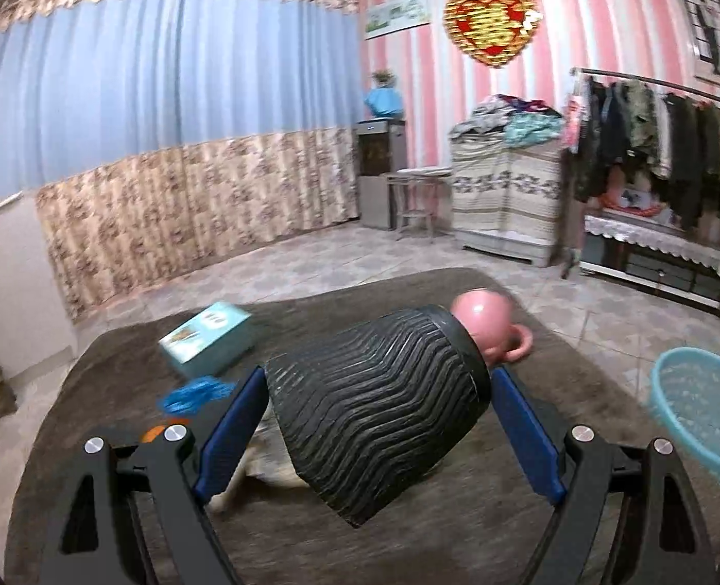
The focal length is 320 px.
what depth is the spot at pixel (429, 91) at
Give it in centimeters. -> 235.5
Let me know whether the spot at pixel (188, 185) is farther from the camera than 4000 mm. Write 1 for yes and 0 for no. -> 0
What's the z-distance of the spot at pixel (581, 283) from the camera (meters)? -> 1.603
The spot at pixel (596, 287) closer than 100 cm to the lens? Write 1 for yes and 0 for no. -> 0
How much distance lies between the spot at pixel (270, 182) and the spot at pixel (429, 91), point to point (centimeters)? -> 160.7
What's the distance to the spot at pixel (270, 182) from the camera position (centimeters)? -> 249.2
